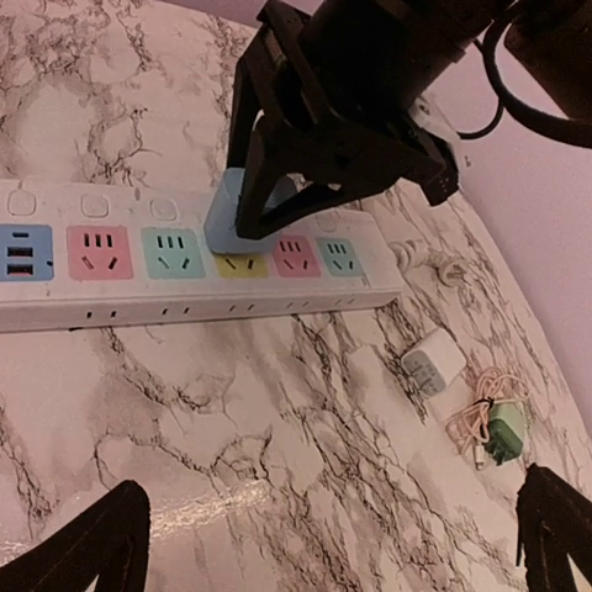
Prompt: To have a horizontal scan of the image reach the white charger before the plug, should it begin at the left or right edge?
A: right B: left
Response: A: right

Prompt: When packing items in order from the camera's right side to its left side, would the gripper be packed after the white charger?
A: no B: yes
Response: B: yes

Prompt: Pushing the strip leftward: does that bring it nearer the image centre?
A: yes B: no
Response: B: no

Prompt: On a round trip from its current spot to the plug and back, does the gripper's outbound leg head left in the camera view?
A: no B: yes
Response: B: yes

Prompt: In a 180-degree rotated copy of this photo, is the gripper to the left of the strip?
A: yes B: no
Response: A: yes

Prompt: Which statement about distance from the camera is true: the white charger is nearer or the strip is nearer?
A: the strip is nearer B: the white charger is nearer
Response: A: the strip is nearer

